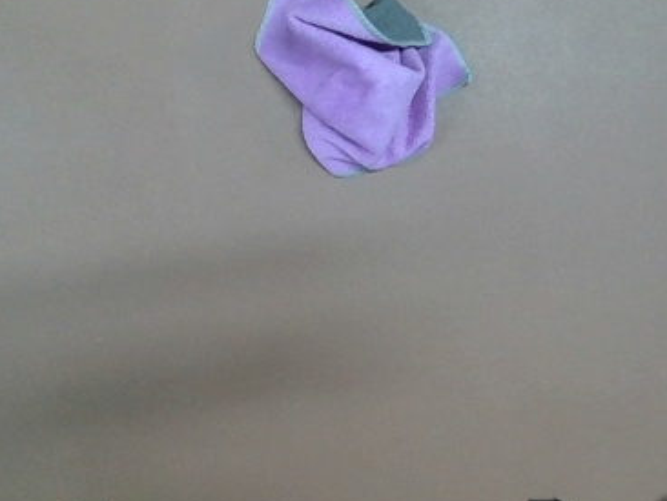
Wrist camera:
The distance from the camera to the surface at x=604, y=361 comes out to 0.622 meters.
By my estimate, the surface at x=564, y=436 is 0.635 meters from the camera.
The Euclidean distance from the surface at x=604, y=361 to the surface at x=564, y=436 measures 0.078 meters.
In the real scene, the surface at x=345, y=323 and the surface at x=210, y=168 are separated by 0.177 meters, point to point.
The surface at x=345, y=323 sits 0.623 meters from the camera.
